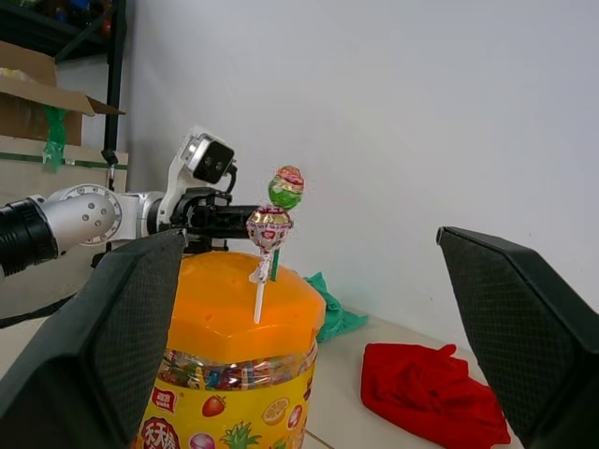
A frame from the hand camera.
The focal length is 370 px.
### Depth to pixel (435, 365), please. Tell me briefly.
The depth is 0.533 meters.

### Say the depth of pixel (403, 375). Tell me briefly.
About 0.511 meters from the camera.

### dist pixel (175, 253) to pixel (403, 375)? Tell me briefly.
I get 0.499 meters.

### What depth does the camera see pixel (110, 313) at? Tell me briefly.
It's about 0.061 meters away.

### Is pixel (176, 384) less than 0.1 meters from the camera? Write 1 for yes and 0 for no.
0

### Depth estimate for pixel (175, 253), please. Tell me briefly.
About 0.094 meters from the camera.

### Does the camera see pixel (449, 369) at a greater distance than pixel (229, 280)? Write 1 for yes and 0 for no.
1

